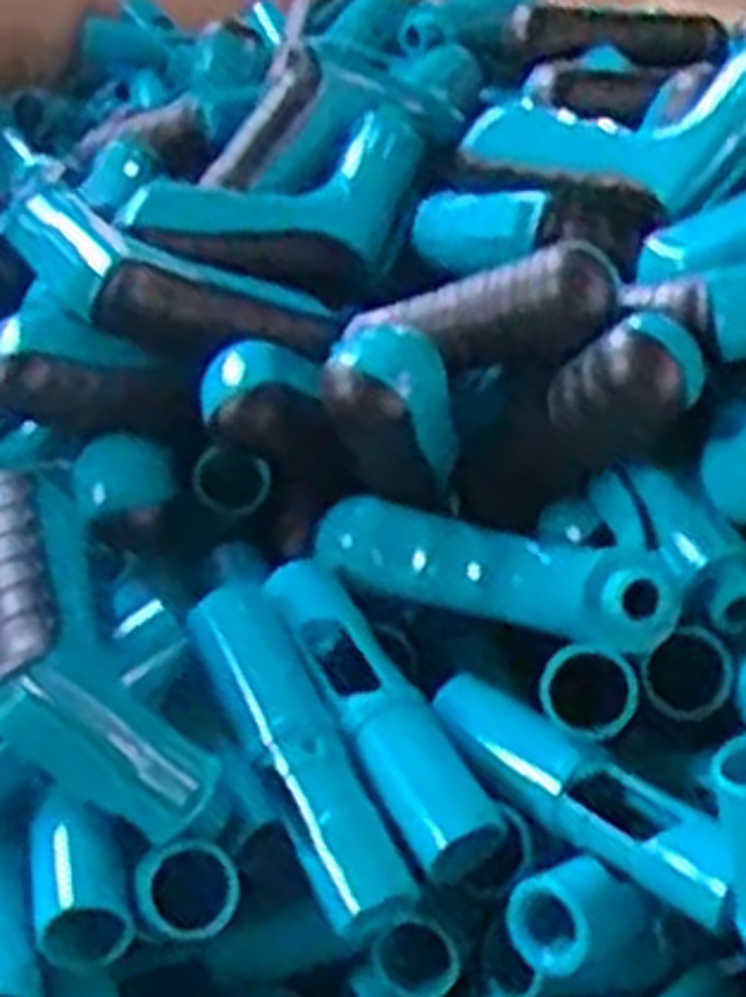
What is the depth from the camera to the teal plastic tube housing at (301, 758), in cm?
55.2
